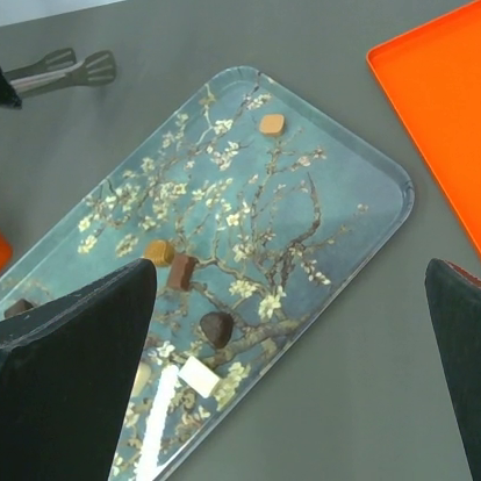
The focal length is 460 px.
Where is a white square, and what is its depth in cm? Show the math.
Position in the image: (199, 377)
Endpoints: (184, 364), (213, 389)
Apparent size = √((213 - 184)² + (389 - 364)²) = 38 px
True size ≈ 3.6 cm
Distance from the camera = focal length × true size / apparent size = 460 × 3.6 / 38 = 43.6 cm
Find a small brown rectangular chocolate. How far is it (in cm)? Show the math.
Position in the image: (182, 265)
Endpoints: (176, 288), (186, 255)
Apparent size = √((186 - 176)² + (288 - 255)²) = 34 px
True size ≈ 3.5 cm
Distance from the camera = focal length × true size / apparent size = 460 × 3.5 / 34 = 47.4 cm
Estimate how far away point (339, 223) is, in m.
0.453
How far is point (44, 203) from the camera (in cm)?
57.9
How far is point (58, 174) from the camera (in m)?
0.594
